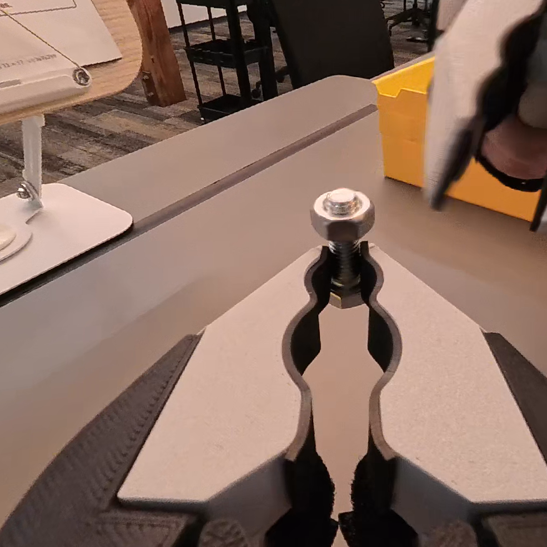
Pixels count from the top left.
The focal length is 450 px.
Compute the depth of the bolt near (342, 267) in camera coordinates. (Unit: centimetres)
That's 13.2cm.
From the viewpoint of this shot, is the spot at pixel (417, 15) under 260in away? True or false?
True
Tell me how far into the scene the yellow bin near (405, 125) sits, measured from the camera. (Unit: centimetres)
Depth: 44.0cm.
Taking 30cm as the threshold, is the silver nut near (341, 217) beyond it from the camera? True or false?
False
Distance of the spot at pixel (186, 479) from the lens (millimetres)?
About 69mm from the camera.
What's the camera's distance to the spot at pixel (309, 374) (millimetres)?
Depth: 289mm.
